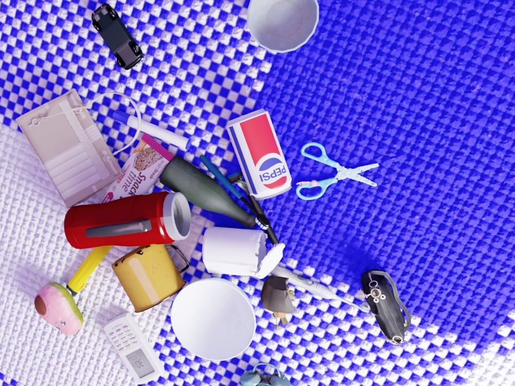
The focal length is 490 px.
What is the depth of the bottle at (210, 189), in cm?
82.1
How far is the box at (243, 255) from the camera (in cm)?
80.7
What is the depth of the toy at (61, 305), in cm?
93.2
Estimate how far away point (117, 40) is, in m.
0.795
